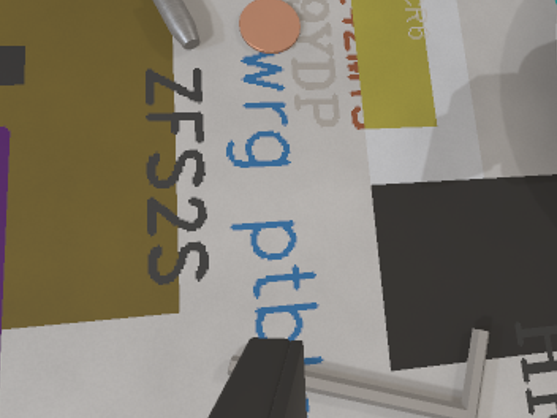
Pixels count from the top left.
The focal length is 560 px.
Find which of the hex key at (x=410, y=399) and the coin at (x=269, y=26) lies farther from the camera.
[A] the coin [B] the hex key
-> A
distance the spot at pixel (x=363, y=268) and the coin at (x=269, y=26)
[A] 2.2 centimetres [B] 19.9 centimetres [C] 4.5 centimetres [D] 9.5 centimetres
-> D
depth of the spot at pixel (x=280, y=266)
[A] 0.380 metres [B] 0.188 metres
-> B
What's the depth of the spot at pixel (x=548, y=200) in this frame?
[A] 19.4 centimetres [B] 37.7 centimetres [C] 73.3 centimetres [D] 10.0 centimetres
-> A
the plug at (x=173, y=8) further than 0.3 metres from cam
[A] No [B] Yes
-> A
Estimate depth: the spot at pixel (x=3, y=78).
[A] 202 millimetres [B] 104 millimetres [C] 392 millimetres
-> A
